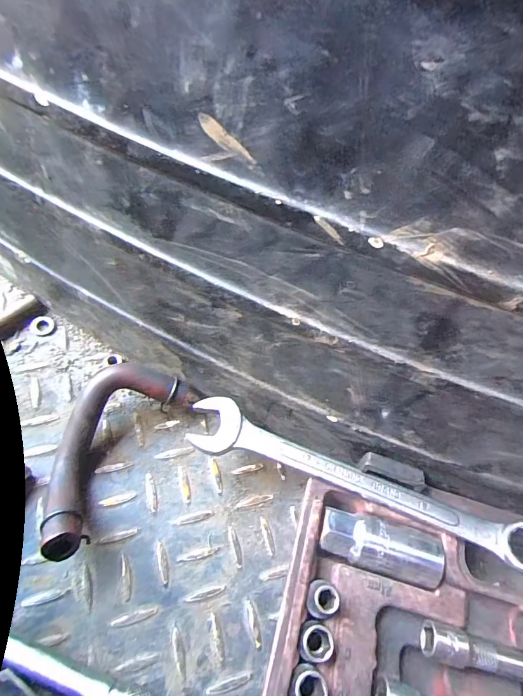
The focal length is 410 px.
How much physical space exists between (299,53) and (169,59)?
4.4 cm

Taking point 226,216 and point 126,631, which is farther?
point 126,631

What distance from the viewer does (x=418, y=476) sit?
228mm

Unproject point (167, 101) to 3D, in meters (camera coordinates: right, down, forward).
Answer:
(-0.031, -0.083, 0.137)

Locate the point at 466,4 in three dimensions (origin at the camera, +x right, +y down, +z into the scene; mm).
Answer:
(46, -78, 92)

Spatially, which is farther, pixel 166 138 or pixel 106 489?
pixel 106 489

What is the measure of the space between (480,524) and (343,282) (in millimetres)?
165

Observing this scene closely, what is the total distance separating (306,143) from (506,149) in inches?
2.19

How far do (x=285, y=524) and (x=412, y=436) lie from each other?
9.5cm

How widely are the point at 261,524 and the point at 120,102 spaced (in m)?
0.223

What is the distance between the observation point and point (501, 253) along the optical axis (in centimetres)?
12.7

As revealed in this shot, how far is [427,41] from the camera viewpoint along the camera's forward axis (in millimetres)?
99

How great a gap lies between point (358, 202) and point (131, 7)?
90 millimetres

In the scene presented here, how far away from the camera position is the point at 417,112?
0.360 feet

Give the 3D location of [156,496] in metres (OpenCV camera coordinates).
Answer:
(-0.063, 0.089, 0.245)

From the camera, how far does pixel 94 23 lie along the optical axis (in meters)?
0.130

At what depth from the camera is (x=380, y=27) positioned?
0.101 metres

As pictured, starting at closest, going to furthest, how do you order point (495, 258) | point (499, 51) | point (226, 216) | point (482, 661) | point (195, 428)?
point (499, 51) < point (495, 258) < point (226, 216) < point (482, 661) < point (195, 428)

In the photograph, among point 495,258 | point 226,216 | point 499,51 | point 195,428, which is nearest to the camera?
point 499,51

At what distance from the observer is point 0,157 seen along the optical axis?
0.651ft

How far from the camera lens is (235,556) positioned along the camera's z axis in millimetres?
233

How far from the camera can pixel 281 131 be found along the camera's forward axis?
12.7 cm

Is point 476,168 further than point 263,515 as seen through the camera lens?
No
